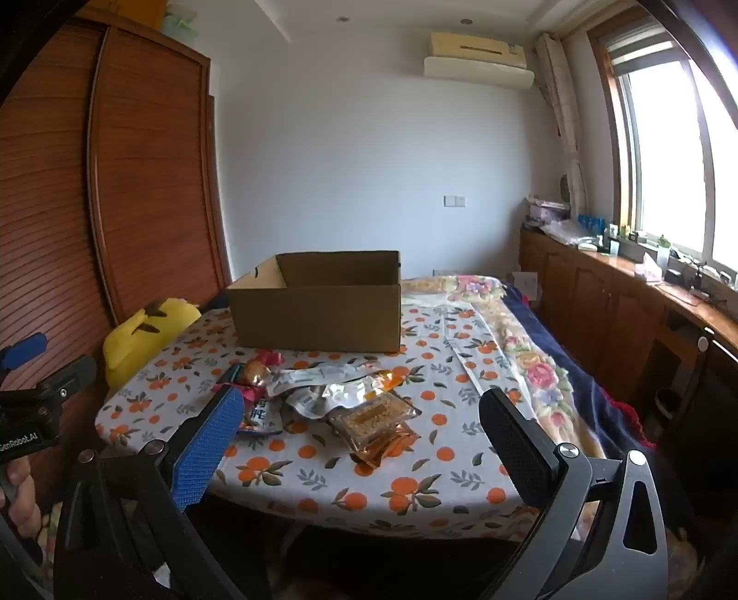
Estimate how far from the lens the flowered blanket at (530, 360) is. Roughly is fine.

Maybe 80 cm.

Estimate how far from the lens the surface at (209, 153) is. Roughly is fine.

Maybe 114 cm.

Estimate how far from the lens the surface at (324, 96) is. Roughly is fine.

Maybe 178 cm.

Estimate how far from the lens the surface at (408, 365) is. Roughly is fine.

Maybe 44 cm.

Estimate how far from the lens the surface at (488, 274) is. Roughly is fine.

Maybe 224 cm.

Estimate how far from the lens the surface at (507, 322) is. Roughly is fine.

Maybe 104 cm.

